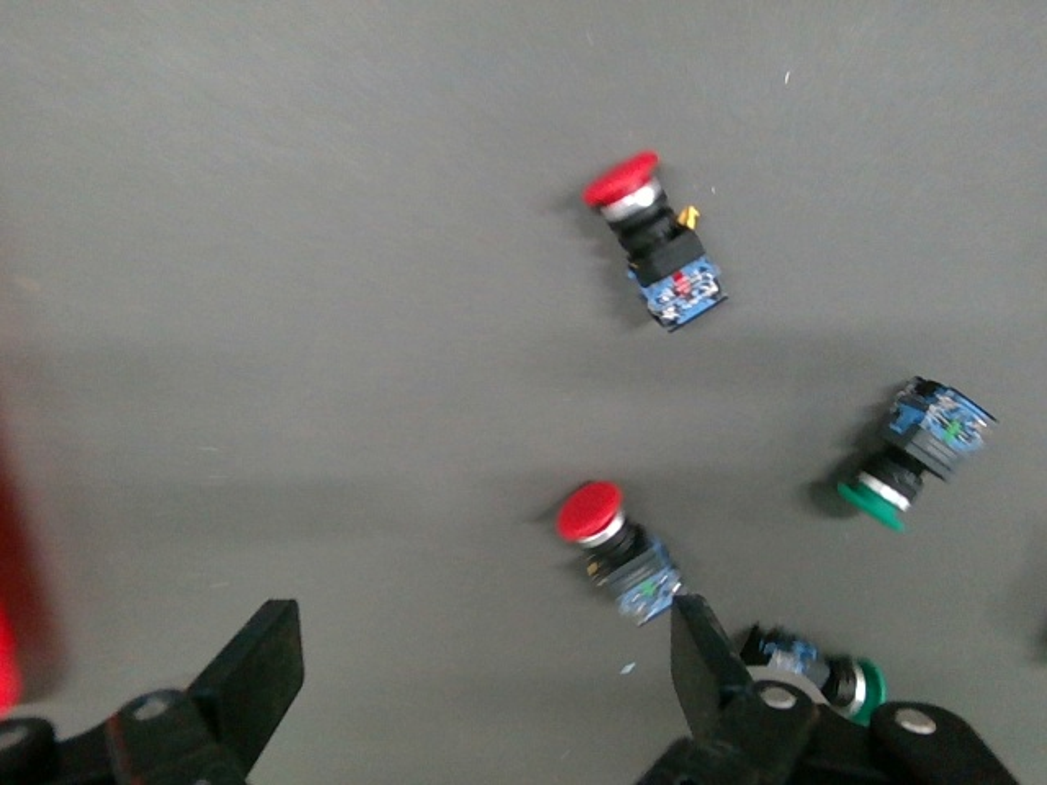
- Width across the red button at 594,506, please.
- Roughly 3.9cm.
